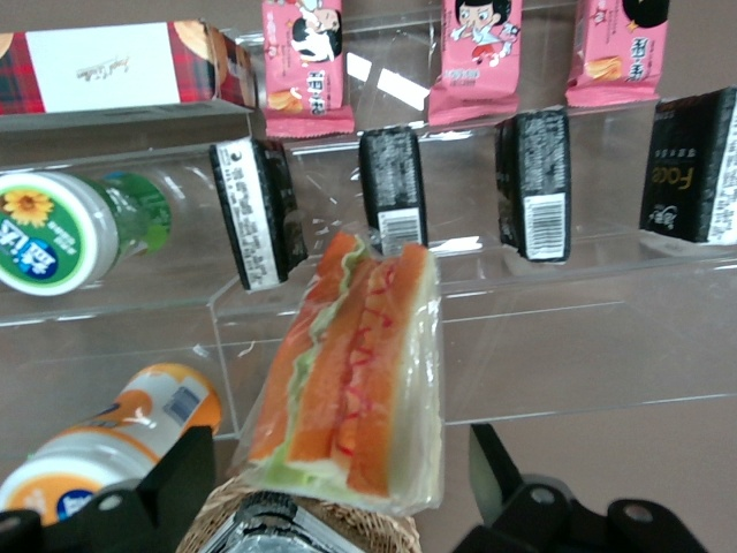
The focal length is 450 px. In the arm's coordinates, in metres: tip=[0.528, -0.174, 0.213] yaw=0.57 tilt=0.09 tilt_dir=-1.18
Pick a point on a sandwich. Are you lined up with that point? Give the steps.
Sandwich: pixel (356, 370)
Where the gripper would land: (345, 429)
Gap right in the picture ≈ 0.005 m
Gap up in the picture ≈ 0.024 m
Picture right, in the arm's axes = (cos(yaw), sin(yaw)) = (cos(0.57), sin(0.57)) = (0.842, 0.540)
Picture up, in the arm's axes = (-sin(yaw), cos(yaw)) = (-0.540, 0.842)
Move = gap right × picture right + gap up × picture up = 0.005 × (0.842, 0.540) + 0.024 × (-0.540, 0.842) = (-0.009, 0.023) m
New position = tip + move = (0.528, -0.174) + (-0.009, 0.023) = (0.519, -0.151) m
Length of the move = √((-0.009)² + 0.023²) = 0.025 m
Lined up (within 0.02 m)? 0.025 ≥ 0.02, so no
